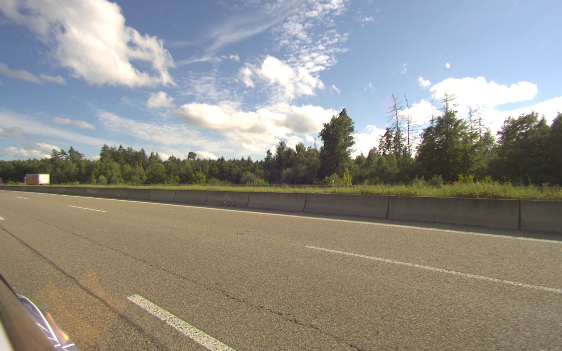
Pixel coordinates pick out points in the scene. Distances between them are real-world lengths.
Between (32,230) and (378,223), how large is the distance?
10.6 metres

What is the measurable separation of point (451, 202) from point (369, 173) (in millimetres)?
57687

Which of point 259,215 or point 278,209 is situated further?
point 278,209

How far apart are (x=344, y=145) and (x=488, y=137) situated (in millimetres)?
30980

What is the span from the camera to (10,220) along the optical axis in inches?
461

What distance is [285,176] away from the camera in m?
77.5

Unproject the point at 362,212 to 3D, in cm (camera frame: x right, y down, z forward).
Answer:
(311, 134, 1053)

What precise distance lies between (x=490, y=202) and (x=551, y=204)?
124cm

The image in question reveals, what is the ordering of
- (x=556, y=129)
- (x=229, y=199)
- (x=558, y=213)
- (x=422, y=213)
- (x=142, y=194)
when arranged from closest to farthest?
(x=558, y=213) < (x=422, y=213) < (x=229, y=199) < (x=142, y=194) < (x=556, y=129)

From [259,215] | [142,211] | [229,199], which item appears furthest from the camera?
[229,199]

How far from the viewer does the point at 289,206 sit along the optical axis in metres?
12.8

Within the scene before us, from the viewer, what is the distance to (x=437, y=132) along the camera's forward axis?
194ft

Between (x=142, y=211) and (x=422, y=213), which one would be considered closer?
(x=422, y=213)

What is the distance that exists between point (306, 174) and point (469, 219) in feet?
217

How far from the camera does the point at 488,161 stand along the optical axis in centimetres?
5413

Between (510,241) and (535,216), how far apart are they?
84.2 inches

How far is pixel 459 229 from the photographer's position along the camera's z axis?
770 cm

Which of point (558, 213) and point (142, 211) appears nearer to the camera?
point (558, 213)

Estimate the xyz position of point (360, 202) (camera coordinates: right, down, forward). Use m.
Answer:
(3.06, 1.01, 10.70)

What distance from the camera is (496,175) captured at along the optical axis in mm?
53047

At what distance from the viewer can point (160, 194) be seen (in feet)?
66.9

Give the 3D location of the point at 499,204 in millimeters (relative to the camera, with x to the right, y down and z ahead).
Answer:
(6161, 803, 8082)

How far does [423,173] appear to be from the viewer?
5621 centimetres
